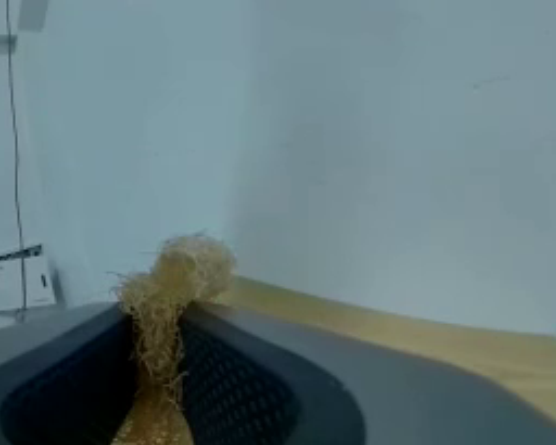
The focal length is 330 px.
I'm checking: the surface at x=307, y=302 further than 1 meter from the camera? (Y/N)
N
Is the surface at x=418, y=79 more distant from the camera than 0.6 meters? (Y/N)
N
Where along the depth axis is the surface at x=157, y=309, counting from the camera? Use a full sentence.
From where the picture was taken, the surface at x=157, y=309 is about 0.103 meters away.
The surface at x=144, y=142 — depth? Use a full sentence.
From the lens, the surface at x=144, y=142 is about 0.684 meters away.
